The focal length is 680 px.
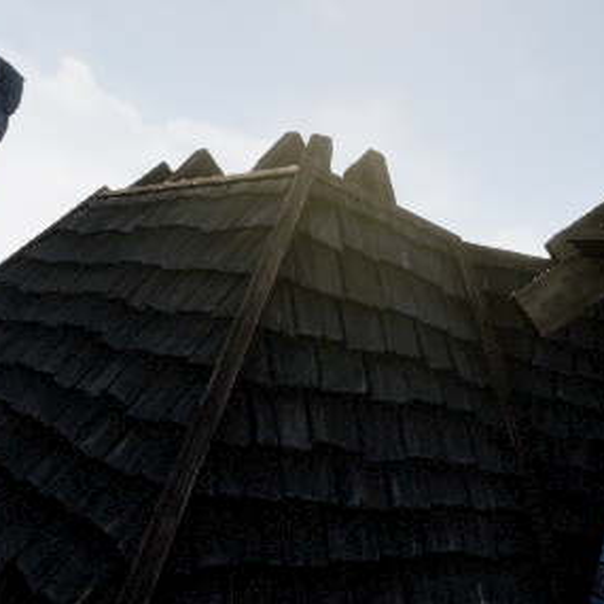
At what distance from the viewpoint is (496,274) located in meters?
4.98

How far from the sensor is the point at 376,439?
3.35m

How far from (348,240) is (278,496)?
1.79 m

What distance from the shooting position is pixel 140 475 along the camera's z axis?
8.86 feet

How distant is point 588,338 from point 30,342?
149 inches

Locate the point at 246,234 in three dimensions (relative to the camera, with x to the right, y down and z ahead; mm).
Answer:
(-299, -349, 3998)

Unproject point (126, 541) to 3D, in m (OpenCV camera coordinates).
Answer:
(-0.64, 0.87, 2.38)

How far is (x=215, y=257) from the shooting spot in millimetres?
3916

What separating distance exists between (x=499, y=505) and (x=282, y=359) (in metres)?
1.63

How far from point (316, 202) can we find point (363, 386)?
117cm

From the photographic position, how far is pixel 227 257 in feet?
12.5

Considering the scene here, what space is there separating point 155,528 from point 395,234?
108 inches

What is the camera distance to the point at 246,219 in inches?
162

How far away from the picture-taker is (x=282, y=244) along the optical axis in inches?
140

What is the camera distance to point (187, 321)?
11.7 ft

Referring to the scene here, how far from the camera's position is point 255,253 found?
12.1 feet

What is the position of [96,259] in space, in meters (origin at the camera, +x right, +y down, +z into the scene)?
(-1.46, -0.26, 5.13)

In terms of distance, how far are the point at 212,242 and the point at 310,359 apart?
1189 mm
